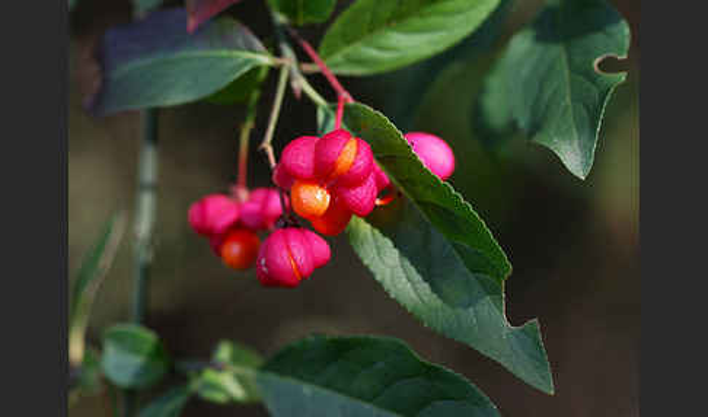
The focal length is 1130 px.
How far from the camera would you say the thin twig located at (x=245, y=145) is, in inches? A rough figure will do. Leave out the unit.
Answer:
10
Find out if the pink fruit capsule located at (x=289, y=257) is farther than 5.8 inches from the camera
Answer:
Yes
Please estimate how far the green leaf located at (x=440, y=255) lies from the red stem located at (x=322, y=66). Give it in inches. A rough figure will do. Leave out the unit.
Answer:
2
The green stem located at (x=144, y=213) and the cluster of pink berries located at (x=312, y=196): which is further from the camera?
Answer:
green stem
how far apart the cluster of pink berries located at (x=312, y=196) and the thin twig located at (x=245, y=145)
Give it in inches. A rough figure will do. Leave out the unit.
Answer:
2
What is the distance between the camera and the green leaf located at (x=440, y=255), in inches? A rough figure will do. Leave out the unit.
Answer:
8
